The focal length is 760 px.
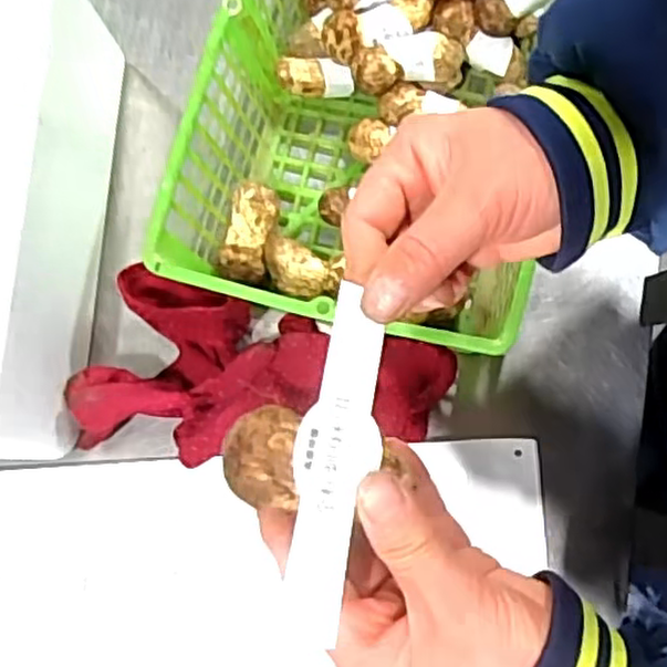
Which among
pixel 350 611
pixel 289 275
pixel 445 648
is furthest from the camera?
pixel 289 275

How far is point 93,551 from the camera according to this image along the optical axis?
504 millimetres

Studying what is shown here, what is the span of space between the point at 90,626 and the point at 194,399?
0.157 metres

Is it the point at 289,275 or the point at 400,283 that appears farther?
the point at 289,275

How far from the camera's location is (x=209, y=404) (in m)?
0.493

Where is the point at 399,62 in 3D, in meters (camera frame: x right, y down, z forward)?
(0.044, -0.177, 0.498)

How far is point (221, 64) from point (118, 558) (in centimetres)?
31.5

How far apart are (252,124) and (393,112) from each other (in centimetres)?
9.7

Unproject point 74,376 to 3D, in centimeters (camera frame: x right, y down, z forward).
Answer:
(-16.0, 2.7, 49.7)

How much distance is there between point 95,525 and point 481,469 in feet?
0.821

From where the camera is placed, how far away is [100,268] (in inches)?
21.44

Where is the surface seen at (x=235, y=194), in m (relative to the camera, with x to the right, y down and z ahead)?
(-0.063, -0.091, 0.511)

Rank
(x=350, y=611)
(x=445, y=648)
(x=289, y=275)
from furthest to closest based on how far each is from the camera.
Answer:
(x=289, y=275) → (x=350, y=611) → (x=445, y=648)

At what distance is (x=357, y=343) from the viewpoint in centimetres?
28.1

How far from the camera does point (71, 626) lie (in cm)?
49.6

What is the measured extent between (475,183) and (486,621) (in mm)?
151

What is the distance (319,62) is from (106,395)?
0.260 meters

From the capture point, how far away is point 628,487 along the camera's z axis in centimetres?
49.2

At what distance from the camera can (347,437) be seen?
27.4 cm

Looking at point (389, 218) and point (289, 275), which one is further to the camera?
point (289, 275)

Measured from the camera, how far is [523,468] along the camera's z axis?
48.1 centimetres

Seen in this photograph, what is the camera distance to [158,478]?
51.4 centimetres

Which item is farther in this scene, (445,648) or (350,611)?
(350,611)
